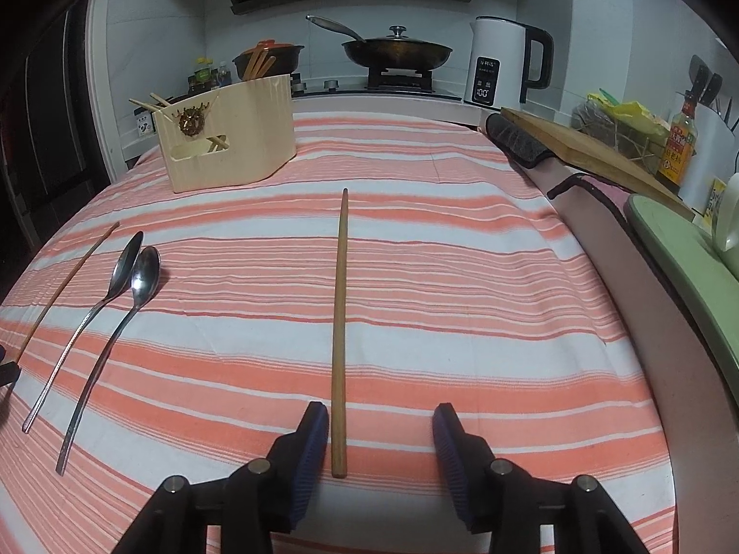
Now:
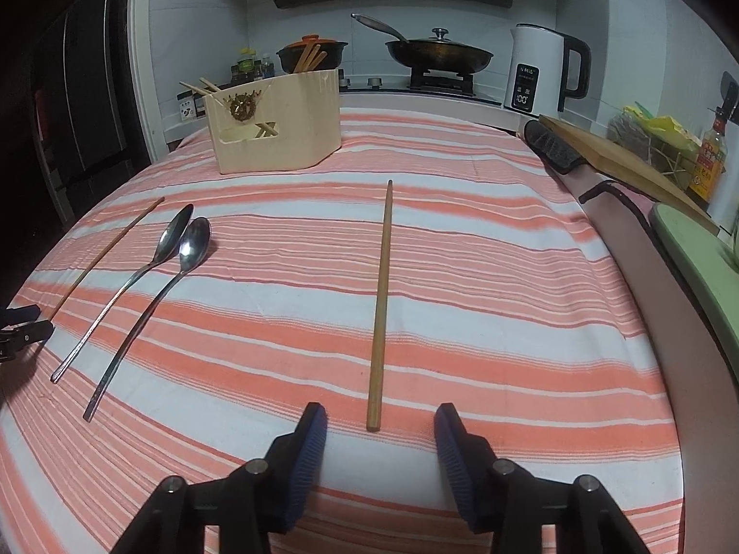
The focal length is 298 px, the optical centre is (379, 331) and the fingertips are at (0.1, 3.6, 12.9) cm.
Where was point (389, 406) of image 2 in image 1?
[356, 448]
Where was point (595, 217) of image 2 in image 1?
[565, 212]
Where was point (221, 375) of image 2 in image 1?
[180, 423]
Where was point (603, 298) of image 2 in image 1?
[579, 301]
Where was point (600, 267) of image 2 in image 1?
[574, 267]
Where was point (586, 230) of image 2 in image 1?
[556, 227]
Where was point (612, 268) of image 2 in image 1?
[587, 267]
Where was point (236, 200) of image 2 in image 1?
[187, 222]
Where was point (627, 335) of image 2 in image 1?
[607, 340]
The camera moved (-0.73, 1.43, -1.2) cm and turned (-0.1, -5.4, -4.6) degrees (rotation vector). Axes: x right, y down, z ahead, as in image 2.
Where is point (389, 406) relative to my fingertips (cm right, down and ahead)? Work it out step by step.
Same point in image 1: (356, 448)
Lens distortion: too large to triangulate
Estimated depth ≈ 12.7 cm
Right of the camera = (x − centre x) × depth ÷ focal length = (389 − 379) × 12.7 ÷ 298 = 0.4 cm
Down from the camera = (y − centre y) × depth ÷ focal length = (406 − 331) × 12.7 ÷ 298 = 3.2 cm
From the fingertips = (right, down, depth) − fingertips = (0.4, 3.2, 12.7) − (0.1, 3.6, 12.9) = (0.3, -0.4, -0.2) cm
Is that point where the fingertips would close? yes
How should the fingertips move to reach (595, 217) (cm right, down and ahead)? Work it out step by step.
Same point in image 1: (565, 212)
Lens distortion: too large to triangulate
Estimated depth ≈ 21.0 cm
Right of the camera ≈ 20.3 cm
Down from the camera ≈ -10.7 cm
From the fingertips = (right, down, depth) − fingertips = (20.3, -10.7, 21.0) − (0.1, 3.6, 12.9) = (20.2, -14.3, 8.1) cm
Is that point where the fingertips would close? no
